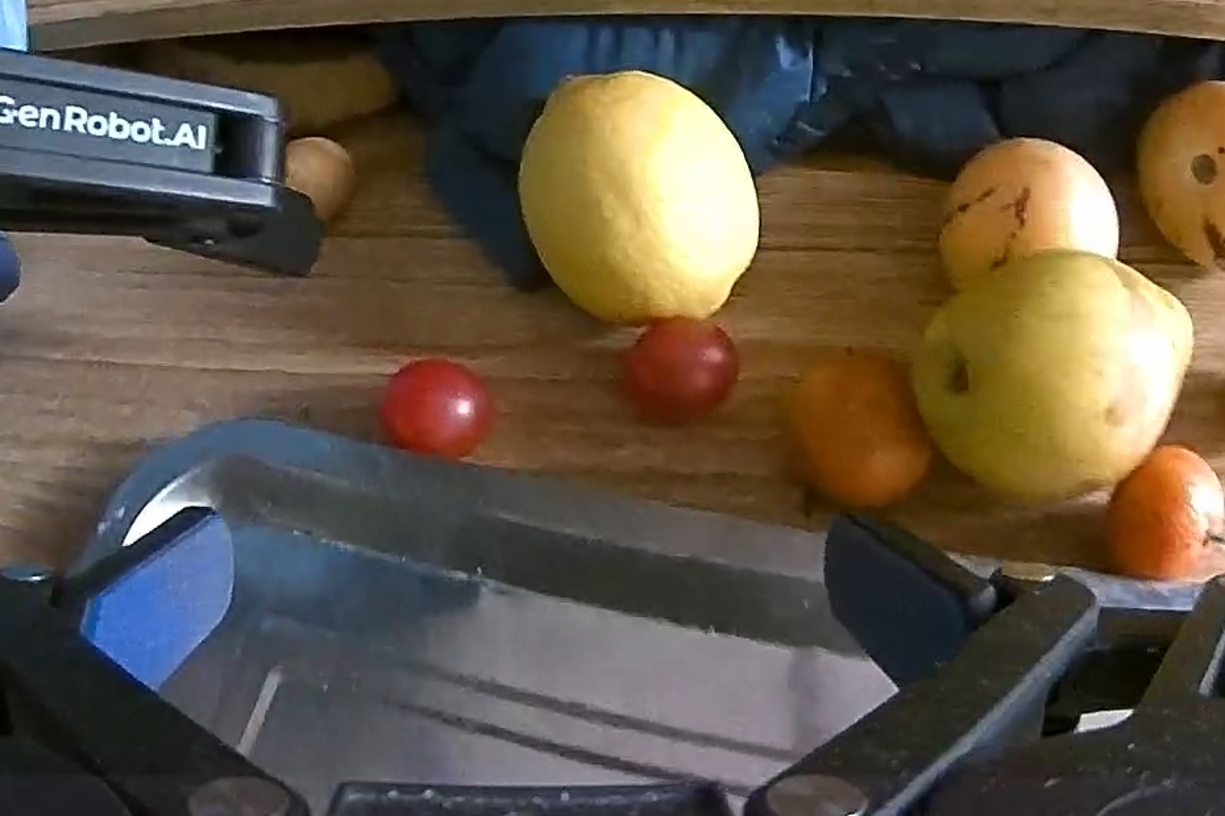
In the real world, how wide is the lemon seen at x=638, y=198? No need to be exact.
5 centimeters
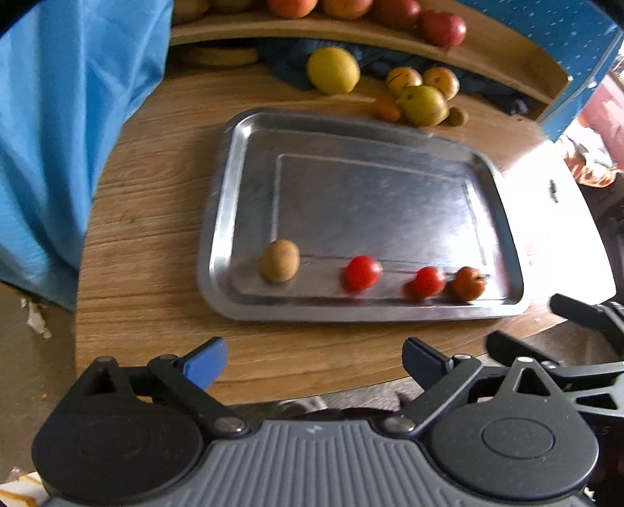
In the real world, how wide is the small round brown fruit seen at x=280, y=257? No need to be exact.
3 centimeters
